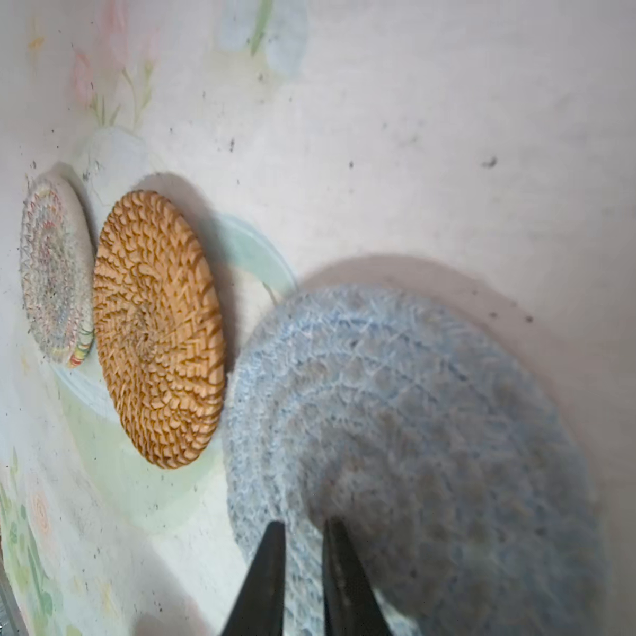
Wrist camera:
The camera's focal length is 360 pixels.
Prompt: how far till the fingertips are even with the tan woven coaster at (x=156, y=301)
In metres, please. Return JSON.
Response: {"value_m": 0.073}

Prompt: State the gripper-frame displacement from the fingertips to the speckled coaster at (x=389, y=425). In metres, please. Return JSON. Count right and up and forward as positive.
Response: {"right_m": 0.021, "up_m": 0.033, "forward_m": 0.003}

Prompt: Horizontal alignment with the tan woven coaster at (x=156, y=301) requires moving which way, left or right? Return JSON.
Response: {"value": "left"}

Prompt: Up or down in my own frame, to aim at the tan woven coaster at (x=156, y=301)? Return JSON.
Response: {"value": "up"}

